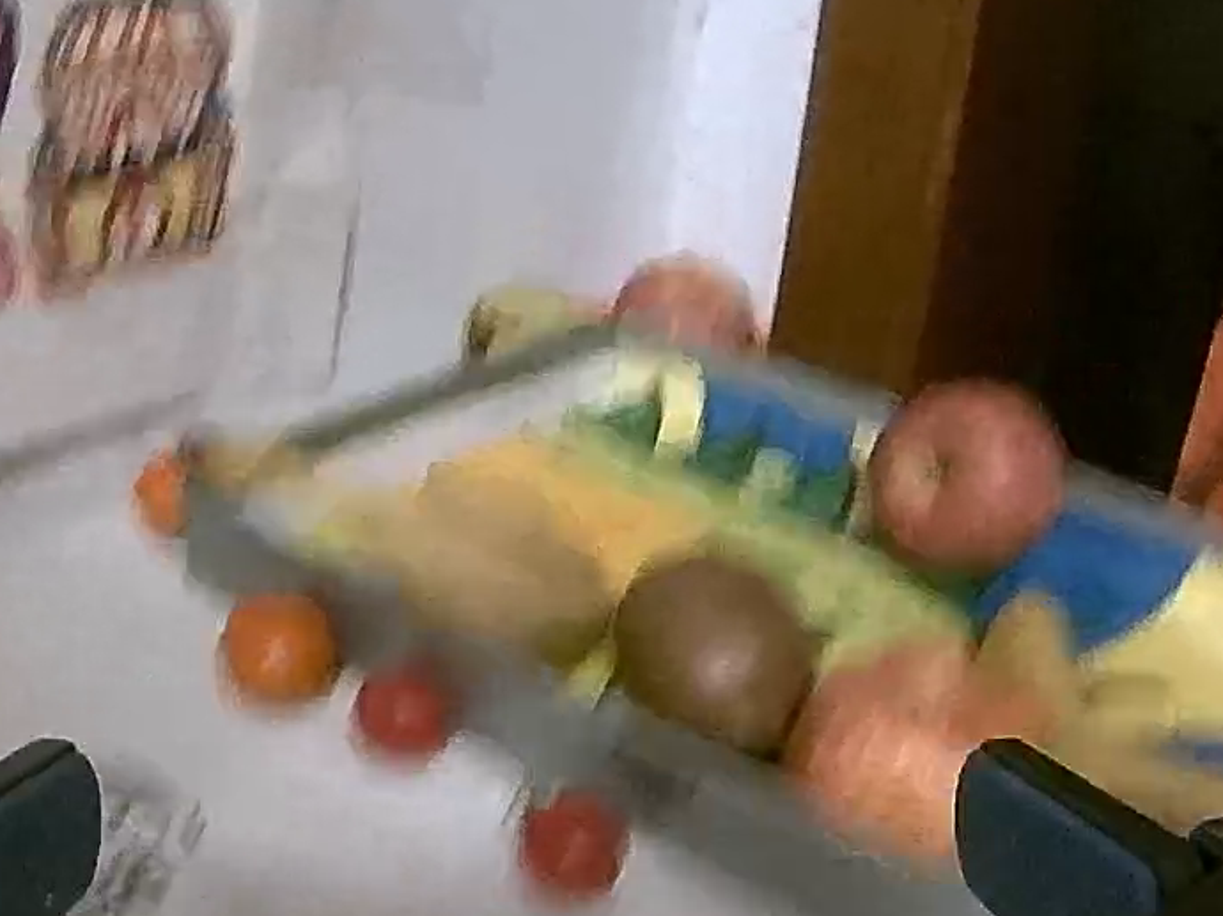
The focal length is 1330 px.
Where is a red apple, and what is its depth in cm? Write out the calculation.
Position in the image: (970, 454)
Endpoints: (965, 381), (965, 571)
Apparent span = 571 - 381 = 190 px
Actual span ≈ 6.9 cm
Distance from the camera = focal length × actual span / apparent span = 1330 × 6.9 / 190 = 48.3 cm
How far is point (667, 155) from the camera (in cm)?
65.8
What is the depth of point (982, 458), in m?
0.454
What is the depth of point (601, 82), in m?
0.599
